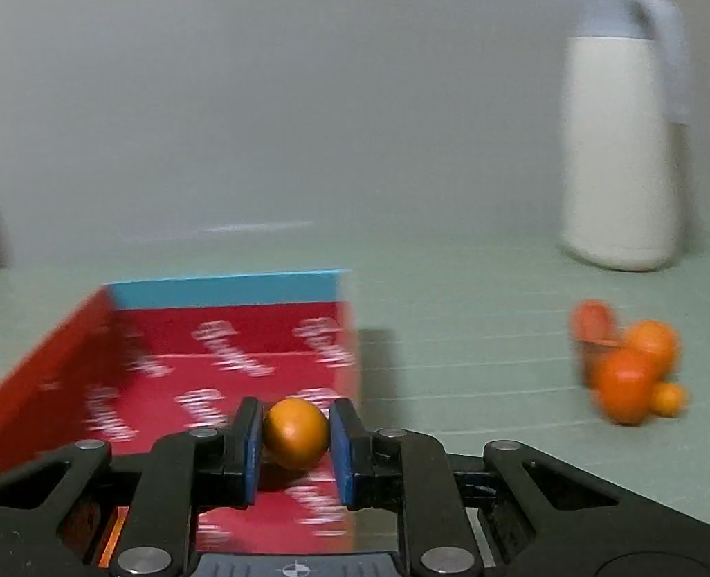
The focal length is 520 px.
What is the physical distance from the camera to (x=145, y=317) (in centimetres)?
33.3

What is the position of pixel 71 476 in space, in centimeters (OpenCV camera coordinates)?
(-4.8, 3.3, 7.6)

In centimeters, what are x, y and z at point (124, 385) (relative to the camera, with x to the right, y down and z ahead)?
(-14.8, 6.3, 30.8)

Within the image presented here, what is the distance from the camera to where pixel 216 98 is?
0.527 m

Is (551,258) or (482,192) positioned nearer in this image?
(551,258)

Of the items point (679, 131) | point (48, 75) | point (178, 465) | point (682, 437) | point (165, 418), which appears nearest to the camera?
point (178, 465)

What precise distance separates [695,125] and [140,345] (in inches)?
24.51

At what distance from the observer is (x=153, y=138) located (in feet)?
1.792

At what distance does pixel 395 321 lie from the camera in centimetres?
38.2

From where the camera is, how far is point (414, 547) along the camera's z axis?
0.065m

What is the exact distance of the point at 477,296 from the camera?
1.362 feet

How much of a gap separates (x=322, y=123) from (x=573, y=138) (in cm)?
25.8

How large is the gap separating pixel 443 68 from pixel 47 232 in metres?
0.531

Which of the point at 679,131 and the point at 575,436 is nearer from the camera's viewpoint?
the point at 575,436

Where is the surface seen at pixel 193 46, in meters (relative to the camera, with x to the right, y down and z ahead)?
(-0.171, -0.267, 0.505)

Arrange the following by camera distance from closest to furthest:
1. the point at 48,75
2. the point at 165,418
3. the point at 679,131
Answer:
the point at 165,418 < the point at 679,131 < the point at 48,75

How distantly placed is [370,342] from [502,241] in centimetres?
24.6

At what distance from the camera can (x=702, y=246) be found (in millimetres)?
483

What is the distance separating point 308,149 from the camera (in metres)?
0.543

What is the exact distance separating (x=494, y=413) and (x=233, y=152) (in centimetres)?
40.8

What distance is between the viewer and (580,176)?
1.423 feet

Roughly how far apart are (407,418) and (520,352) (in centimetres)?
10.1

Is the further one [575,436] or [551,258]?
[551,258]
